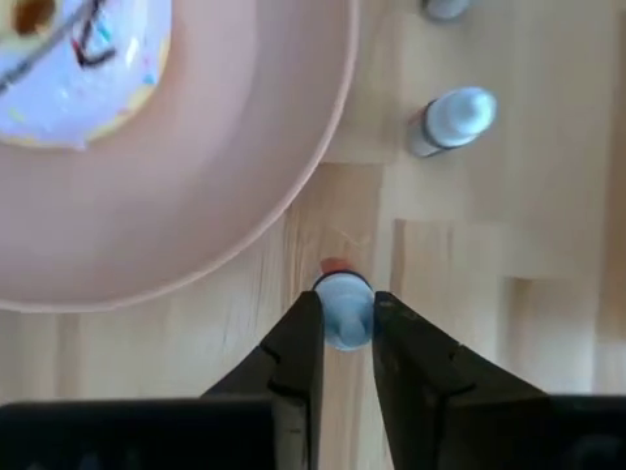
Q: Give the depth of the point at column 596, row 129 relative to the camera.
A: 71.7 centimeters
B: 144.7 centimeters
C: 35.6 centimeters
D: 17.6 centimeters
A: D
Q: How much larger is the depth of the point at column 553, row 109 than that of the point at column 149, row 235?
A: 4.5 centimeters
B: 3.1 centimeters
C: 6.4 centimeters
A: B
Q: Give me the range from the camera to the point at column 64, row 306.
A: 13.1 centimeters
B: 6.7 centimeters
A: A
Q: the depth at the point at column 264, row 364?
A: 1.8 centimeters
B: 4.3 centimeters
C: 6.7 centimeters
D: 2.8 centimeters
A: C
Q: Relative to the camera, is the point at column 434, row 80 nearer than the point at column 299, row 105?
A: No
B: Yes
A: A
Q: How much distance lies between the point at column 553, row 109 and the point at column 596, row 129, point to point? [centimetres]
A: 2.1 centimeters
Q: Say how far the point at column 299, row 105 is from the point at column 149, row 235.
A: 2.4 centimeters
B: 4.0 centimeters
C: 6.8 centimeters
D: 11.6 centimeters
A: C
